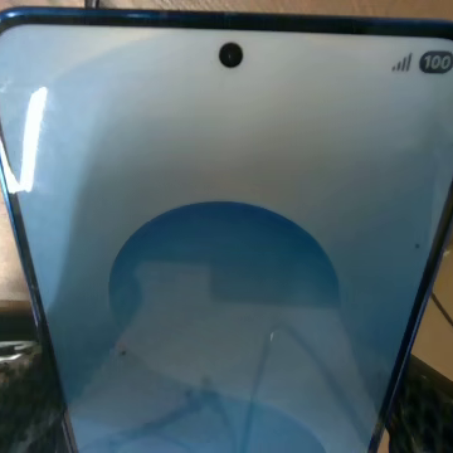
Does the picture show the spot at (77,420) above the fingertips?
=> no
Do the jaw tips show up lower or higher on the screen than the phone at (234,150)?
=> lower
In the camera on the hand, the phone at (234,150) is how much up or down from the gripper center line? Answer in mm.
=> up by 55 mm
